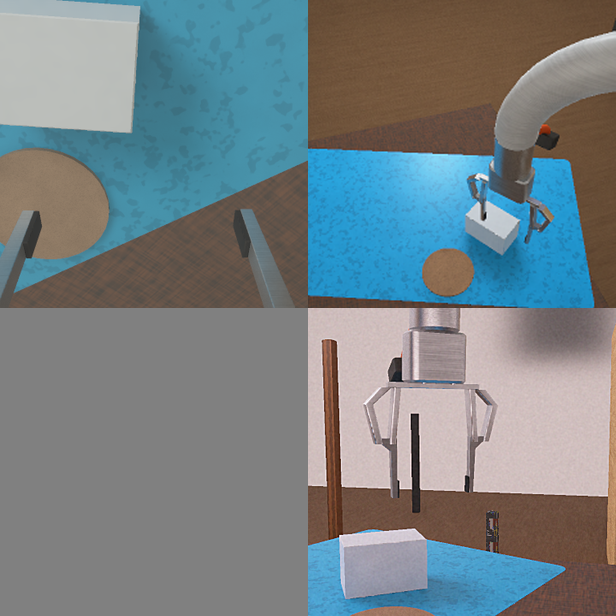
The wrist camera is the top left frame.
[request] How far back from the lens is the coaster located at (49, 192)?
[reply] It's about 11.6 in away.
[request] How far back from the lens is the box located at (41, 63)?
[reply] It's about 7.5 in away.
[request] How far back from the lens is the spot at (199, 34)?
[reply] It's about 9.7 in away.
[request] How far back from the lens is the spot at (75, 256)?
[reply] It's about 13.0 in away.
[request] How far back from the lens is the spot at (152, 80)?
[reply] It's about 10.2 in away.
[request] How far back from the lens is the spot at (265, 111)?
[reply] It's about 10.7 in away.
